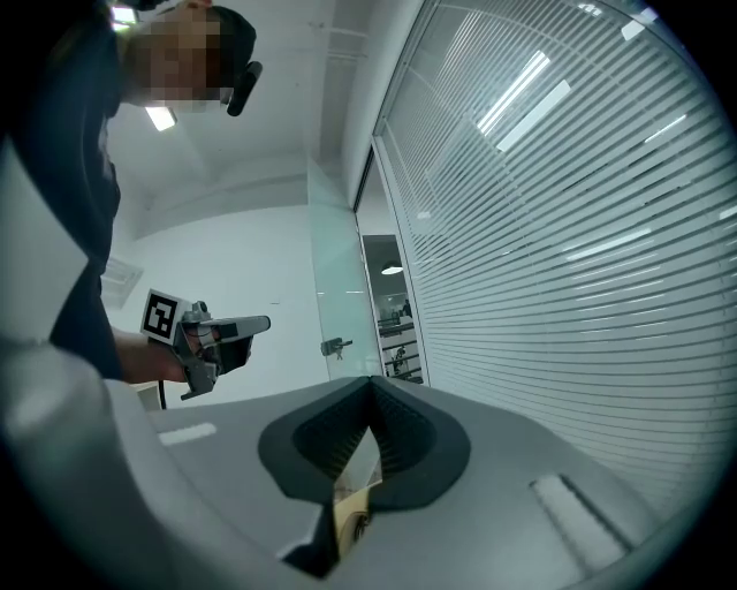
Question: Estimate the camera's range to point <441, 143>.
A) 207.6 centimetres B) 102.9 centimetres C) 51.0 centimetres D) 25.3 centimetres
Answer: C) 51.0 centimetres

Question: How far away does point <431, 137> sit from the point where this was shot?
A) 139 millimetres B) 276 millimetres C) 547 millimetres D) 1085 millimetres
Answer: C) 547 millimetres

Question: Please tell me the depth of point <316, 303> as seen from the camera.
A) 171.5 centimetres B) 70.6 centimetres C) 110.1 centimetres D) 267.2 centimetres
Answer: A) 171.5 centimetres

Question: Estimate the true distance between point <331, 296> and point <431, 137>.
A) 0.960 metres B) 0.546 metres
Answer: A) 0.960 metres

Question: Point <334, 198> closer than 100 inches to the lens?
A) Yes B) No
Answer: A) Yes

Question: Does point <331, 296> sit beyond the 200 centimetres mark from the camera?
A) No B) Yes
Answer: A) No

